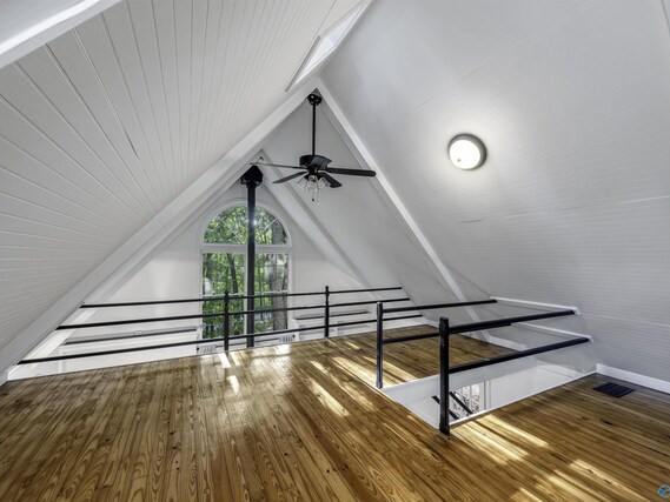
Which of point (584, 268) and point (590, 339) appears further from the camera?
point (590, 339)

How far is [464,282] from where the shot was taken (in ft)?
11.7

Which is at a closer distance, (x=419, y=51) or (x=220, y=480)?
(x=220, y=480)

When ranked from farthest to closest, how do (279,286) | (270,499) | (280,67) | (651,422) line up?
(279,286) → (651,422) → (280,67) → (270,499)

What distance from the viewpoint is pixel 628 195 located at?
1.81m

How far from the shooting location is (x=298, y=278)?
6.63m

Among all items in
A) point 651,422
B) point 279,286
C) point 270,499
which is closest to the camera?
point 270,499

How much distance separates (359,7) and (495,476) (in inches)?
117

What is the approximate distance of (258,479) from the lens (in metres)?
1.54

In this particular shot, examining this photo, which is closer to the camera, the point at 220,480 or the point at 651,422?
the point at 220,480

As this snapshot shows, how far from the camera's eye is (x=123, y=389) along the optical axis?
255cm

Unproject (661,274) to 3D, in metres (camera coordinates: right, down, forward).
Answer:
(2.18, 0.16, 2.01)

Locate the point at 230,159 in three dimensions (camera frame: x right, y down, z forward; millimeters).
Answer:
(-1106, -966, 3058)

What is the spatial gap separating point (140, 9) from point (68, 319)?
3650 millimetres

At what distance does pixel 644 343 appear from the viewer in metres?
2.52

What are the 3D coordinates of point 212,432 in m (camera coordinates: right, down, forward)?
(-0.82, 1.21, 1.94)

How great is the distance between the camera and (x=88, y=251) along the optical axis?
175 centimetres

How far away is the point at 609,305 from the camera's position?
2467mm

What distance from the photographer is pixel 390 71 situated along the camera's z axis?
2305 mm

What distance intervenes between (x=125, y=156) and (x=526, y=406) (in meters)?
3.13

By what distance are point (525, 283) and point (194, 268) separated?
539cm

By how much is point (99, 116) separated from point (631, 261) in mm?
3015

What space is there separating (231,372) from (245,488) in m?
1.57
